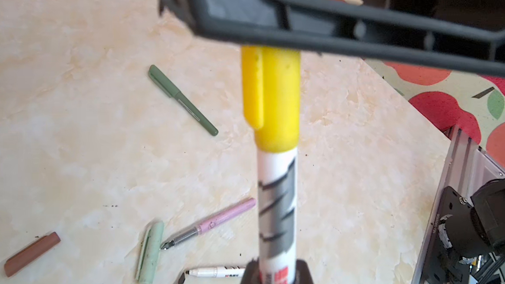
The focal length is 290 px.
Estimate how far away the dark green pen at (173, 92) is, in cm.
41.2
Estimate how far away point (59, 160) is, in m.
0.32
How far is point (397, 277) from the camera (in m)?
0.41
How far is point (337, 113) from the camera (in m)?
0.56
